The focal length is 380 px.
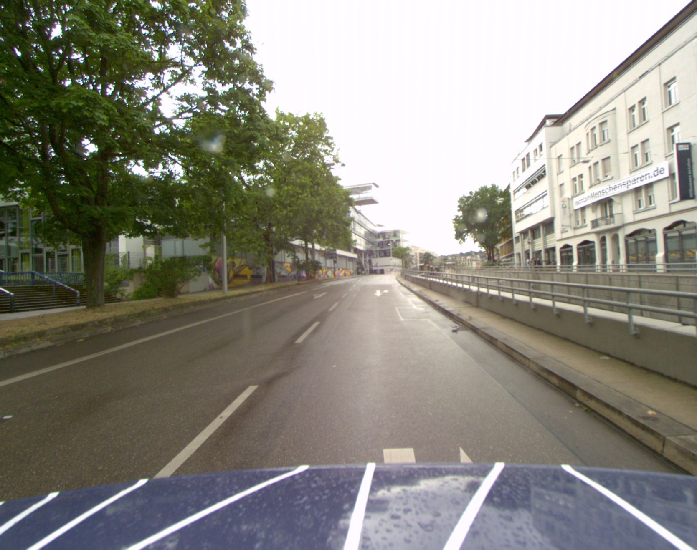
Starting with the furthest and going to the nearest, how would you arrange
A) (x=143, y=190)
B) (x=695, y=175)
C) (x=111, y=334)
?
(x=695, y=175), (x=143, y=190), (x=111, y=334)

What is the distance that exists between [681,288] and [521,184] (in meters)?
47.4

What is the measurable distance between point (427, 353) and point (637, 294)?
13.7 meters

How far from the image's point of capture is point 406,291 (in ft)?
77.3

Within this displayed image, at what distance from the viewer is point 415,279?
30.6 m

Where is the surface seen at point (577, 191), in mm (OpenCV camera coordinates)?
(25384, -9177, 40213)

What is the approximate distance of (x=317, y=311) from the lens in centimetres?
1517

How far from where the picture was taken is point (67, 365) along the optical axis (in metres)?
7.81

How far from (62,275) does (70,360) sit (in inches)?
875

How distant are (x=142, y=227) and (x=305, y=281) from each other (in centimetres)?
2302

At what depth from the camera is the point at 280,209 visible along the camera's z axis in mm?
25146

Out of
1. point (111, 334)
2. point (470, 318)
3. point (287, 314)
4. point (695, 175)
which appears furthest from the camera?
point (695, 175)

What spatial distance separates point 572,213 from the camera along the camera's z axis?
40.9m

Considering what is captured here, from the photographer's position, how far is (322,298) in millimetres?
21689

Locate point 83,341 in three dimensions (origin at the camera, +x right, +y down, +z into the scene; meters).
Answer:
(-6.77, 1.72, 10.26)

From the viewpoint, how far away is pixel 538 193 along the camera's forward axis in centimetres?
4878

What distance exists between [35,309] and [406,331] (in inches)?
866

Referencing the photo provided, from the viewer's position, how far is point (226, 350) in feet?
28.1

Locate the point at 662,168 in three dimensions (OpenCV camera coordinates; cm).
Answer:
(2395, -808, 2732)

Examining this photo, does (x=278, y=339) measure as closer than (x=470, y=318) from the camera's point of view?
Yes

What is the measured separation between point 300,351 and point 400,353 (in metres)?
2.11

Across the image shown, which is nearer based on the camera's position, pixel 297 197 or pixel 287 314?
pixel 287 314

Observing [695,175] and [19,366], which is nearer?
[19,366]
